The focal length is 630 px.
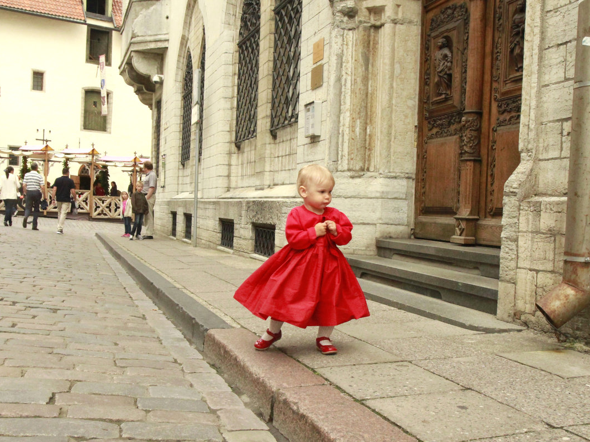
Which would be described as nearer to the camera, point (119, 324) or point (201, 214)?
point (119, 324)

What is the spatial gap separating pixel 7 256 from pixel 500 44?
25.9 feet

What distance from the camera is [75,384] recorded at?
3420 millimetres

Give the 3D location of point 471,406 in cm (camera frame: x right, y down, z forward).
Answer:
(76, 81, 273)

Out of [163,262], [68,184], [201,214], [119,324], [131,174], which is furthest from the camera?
[131,174]

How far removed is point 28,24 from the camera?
35.7 metres

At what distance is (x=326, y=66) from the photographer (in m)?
7.90

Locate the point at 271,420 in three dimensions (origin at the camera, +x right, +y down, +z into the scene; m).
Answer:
(-0.12, 0.99, 3.12)

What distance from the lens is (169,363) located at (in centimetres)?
419

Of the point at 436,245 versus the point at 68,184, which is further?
the point at 68,184

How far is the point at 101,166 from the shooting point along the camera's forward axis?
31.5 metres

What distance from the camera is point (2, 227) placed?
676 inches

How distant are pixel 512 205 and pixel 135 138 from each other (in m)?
36.6

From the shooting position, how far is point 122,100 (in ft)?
126

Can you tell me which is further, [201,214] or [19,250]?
[201,214]

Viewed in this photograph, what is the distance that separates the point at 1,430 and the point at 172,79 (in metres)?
16.2

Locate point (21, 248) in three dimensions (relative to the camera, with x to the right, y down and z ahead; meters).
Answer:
(-5.08, 0.50, 11.65)

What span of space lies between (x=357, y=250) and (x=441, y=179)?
1.25 meters

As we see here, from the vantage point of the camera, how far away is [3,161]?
35902mm

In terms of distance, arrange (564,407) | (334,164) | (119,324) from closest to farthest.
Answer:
(564,407), (119,324), (334,164)

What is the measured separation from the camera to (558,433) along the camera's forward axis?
2402mm

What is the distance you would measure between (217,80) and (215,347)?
9550 mm

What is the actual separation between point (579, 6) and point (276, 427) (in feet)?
10.2
